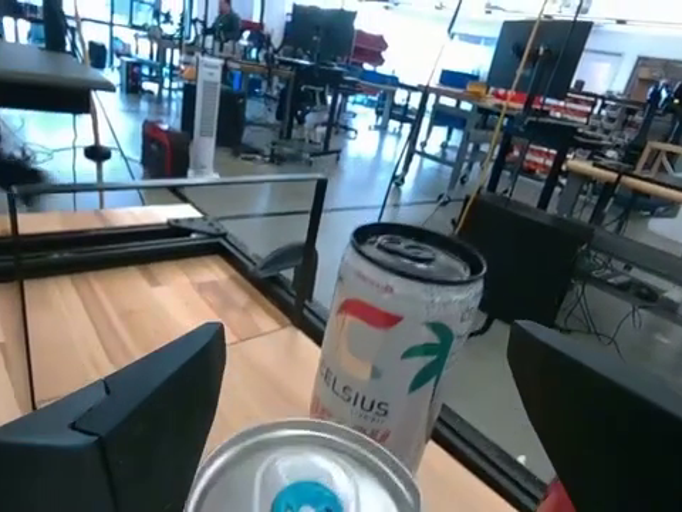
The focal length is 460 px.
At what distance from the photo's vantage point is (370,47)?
4267mm

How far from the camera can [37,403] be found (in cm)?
32.4

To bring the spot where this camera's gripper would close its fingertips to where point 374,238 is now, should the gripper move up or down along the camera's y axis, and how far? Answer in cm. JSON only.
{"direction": "up", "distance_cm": 2.7}

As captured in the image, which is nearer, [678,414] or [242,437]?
[678,414]

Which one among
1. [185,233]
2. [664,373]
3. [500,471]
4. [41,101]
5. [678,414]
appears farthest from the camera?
[664,373]

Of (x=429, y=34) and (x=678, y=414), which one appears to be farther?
(x=429, y=34)

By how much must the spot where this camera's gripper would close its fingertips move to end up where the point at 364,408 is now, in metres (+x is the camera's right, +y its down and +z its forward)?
(0.001, 0.043, 0.077)

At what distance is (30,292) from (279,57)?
13.365 feet

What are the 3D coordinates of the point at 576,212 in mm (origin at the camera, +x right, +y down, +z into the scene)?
(1330, -245, 2621)

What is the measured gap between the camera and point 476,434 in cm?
37.1

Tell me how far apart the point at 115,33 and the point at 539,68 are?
3.668m

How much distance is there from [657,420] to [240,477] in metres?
0.082

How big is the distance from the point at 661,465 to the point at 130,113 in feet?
14.824

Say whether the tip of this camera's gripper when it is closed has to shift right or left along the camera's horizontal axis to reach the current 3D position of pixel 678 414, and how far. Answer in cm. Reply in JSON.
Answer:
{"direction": "right", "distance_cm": 3.8}

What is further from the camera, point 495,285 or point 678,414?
point 495,285

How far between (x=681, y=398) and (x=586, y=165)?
258.0 cm

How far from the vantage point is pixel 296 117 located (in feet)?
15.445

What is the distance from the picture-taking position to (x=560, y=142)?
8.590 feet

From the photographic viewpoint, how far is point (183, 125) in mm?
3742

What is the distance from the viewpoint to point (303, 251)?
1.797ft

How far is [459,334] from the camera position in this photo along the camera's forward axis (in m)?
0.180

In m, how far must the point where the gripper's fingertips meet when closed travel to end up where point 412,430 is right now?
0.102

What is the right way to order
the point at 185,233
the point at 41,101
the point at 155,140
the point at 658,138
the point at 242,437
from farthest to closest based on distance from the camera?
the point at 155,140 > the point at 658,138 > the point at 41,101 > the point at 185,233 > the point at 242,437

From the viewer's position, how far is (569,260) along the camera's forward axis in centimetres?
220.6

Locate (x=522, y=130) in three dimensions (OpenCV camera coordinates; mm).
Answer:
(1063, -738, 2718)

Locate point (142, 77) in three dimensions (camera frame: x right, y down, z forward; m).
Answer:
(-1.868, -1.680, 4.275)
